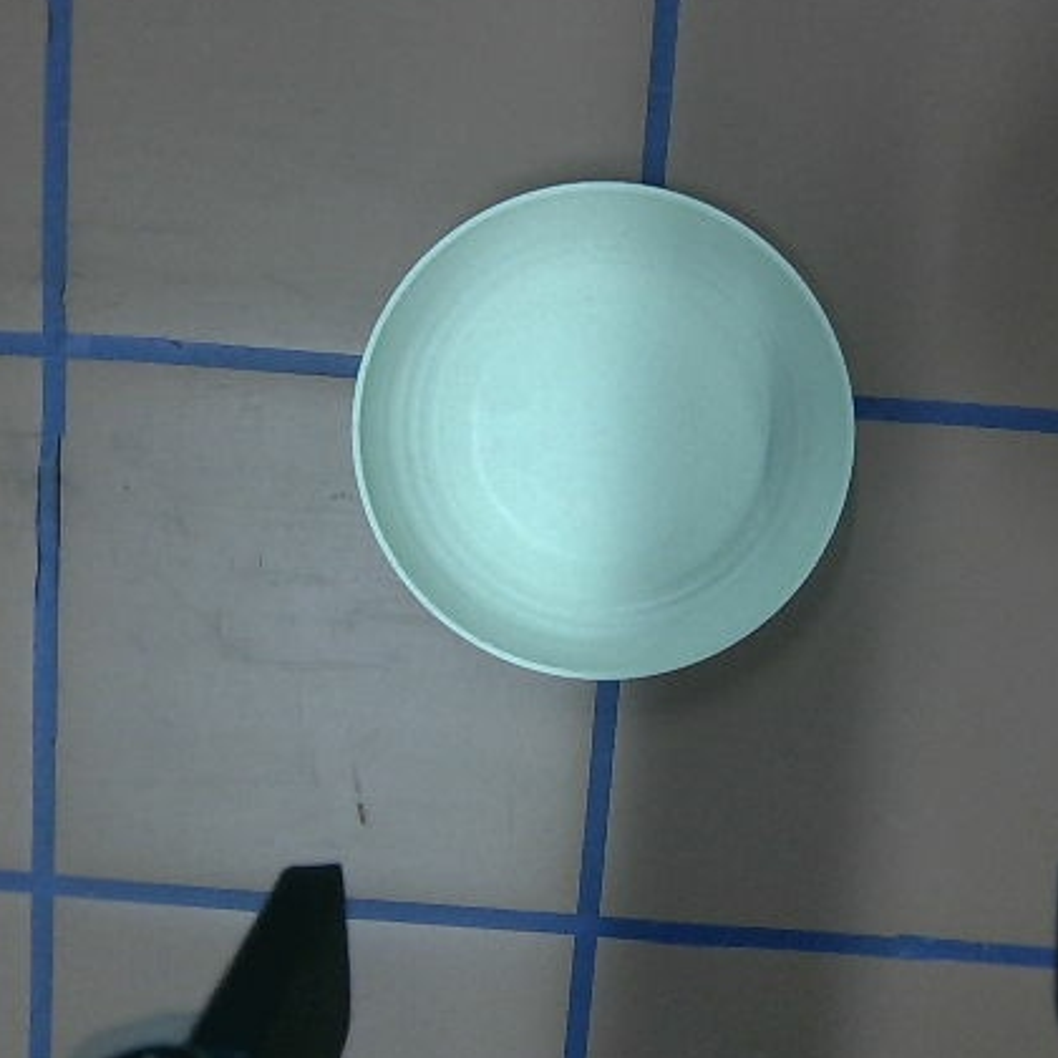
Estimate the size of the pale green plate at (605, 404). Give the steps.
Actual size ≈ 19.9 cm
Edge pixels: (604, 182), (604, 678)
Apparent size = 678 - 182 = 496 px
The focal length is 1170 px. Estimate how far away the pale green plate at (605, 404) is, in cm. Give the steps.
Distance = focal length × actual size / apparent size = 1170 × 19.9 / 496 = 46.9 cm
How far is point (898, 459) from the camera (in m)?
0.491
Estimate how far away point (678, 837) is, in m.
0.513
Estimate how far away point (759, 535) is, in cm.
48.7
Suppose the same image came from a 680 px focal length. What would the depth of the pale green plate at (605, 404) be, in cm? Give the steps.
Distance = focal length × actual size / apparent size = 680 × 19.9 / 496 = 27.3 cm
